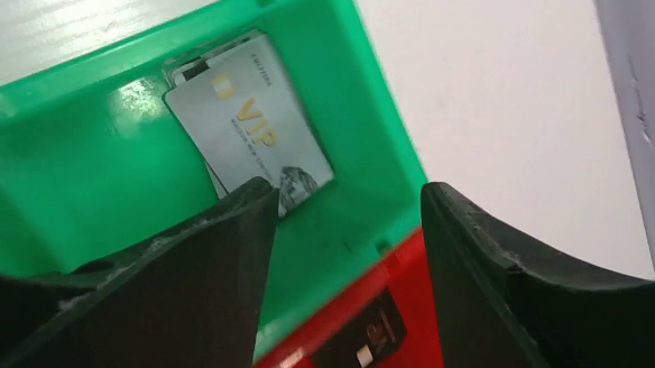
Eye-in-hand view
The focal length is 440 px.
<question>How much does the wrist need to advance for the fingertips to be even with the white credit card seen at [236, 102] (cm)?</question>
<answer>about 7.1 cm</answer>
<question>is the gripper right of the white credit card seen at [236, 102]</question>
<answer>yes</answer>
